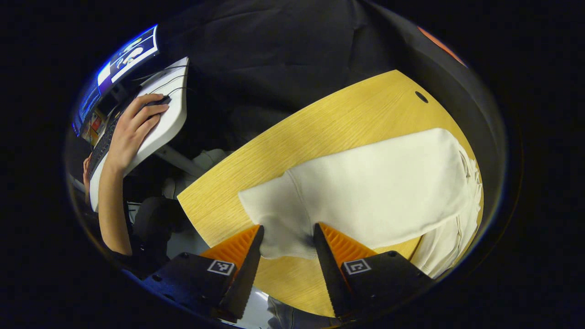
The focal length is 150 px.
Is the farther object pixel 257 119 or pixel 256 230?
pixel 257 119

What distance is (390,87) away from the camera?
0.821 ft

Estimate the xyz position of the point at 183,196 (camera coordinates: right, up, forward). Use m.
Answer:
(-0.142, -0.043, 0.149)

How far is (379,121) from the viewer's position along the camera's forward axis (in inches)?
8.03

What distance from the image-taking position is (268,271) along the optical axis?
134 millimetres

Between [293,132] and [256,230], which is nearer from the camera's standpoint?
[256,230]

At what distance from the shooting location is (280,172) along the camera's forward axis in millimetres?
168

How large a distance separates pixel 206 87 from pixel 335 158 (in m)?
0.762

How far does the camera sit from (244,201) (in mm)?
149

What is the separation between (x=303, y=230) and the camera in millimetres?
146

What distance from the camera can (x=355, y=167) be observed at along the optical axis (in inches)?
6.63

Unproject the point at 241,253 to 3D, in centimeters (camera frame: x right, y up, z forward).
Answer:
(-3.7, -7.3, 8.6)

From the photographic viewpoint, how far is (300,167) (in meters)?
0.164

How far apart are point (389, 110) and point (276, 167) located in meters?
0.248

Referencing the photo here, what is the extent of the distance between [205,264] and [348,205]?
0.152m

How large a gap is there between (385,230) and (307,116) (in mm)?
206

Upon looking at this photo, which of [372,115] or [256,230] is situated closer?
[256,230]

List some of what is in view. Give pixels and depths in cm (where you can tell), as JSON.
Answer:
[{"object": "sleeve cuff", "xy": [278, 224], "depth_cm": 14.4}, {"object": "monitor", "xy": [119, 62]}, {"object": "white desk", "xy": [171, 119], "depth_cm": 17.5}]
